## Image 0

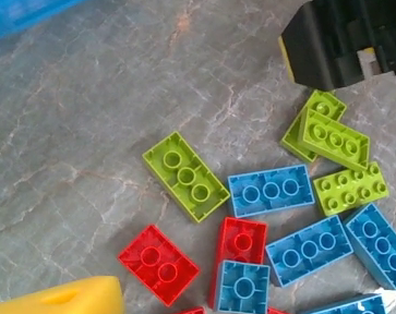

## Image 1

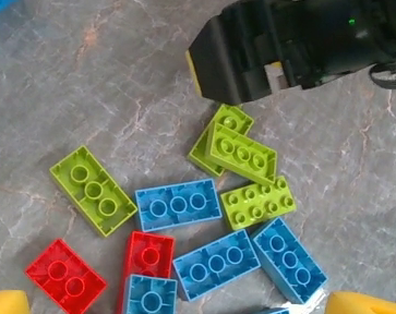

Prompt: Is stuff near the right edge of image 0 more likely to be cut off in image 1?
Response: No

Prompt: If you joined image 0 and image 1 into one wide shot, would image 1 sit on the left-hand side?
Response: No

